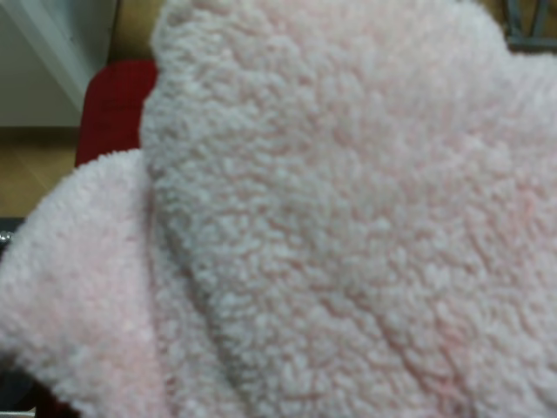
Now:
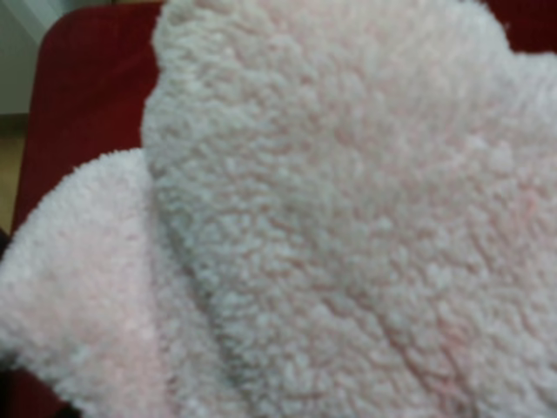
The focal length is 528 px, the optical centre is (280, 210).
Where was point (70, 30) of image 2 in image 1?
[116, 83]
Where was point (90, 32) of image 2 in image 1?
[132, 86]
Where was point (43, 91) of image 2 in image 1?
[92, 132]
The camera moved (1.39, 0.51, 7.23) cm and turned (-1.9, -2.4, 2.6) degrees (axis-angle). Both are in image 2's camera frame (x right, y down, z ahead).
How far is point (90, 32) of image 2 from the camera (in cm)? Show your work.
Same point in image 1: (132, 86)
Lens distortion: small
Without the rotation = (132, 86) rotated by (1.9, 2.4, -2.6) degrees = (149, 75)
Shift in x = 149 - 90 = 59 px
Pixels from centre = 149 - 280 = -131 px
Depth = (focal length * move right - pixels from centre * move ahead) / shift = (528 * 1.39 - (-131) * 7.23) / 59 = (733.92 - (-947.13)) / 59 = 1681.05 / 59 = 28.5 cm
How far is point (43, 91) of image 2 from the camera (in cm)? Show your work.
Same point in image 1: (92, 132)
Lens distortion: small
Without the rotation = (92, 132) rotated by (1.9, 2.4, -2.6) degrees = (112, 123)
Shift in x = 112 - 43 = 69 px
Pixels from centre = 112 - 280 = -168 px
Depth = (focal length * move right - pixels from centre * move ahead) / shift = (528 * 1.39 - (-168) * 7.23) / 69 = (733.92 - (-1214.64)) / 69 = 1948.56 / 69 = 28.2 cm
